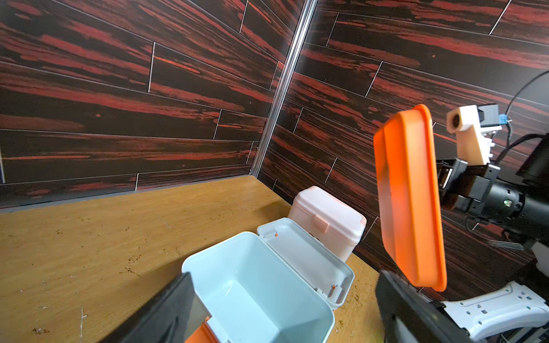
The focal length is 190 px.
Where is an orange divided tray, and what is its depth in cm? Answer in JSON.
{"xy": [409, 202], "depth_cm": 23.1}
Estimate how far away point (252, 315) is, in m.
0.38
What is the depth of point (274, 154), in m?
0.92
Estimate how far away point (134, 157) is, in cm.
53.7
